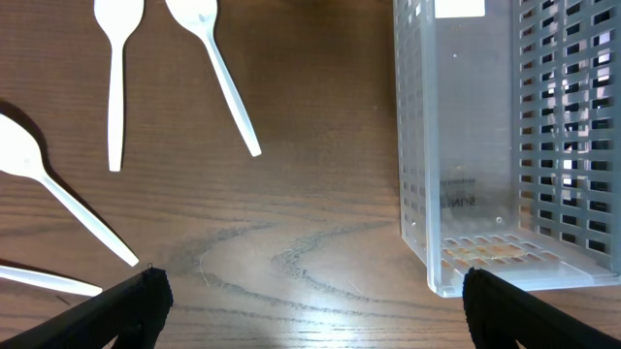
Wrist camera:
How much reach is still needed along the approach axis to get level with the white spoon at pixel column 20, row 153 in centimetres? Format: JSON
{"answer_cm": 16.1}
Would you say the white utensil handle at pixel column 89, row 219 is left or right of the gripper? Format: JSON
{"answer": "left"}
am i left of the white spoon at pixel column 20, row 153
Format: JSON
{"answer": false}
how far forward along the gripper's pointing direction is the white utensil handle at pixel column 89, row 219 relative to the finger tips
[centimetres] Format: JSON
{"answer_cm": 14.8}
